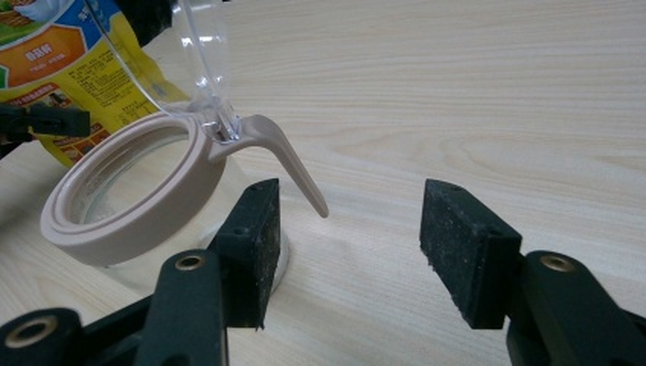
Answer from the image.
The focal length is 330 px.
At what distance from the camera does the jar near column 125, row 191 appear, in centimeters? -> Around 17.2 cm.
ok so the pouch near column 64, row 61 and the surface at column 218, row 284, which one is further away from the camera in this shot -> The pouch near column 64, row 61.
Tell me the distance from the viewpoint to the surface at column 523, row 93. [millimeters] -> Around 227 mm.
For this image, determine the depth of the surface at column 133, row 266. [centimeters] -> Around 13.1 cm.
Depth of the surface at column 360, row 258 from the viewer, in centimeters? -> Around 18.4 cm.
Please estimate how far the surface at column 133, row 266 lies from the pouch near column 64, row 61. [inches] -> Around 9.9 in.
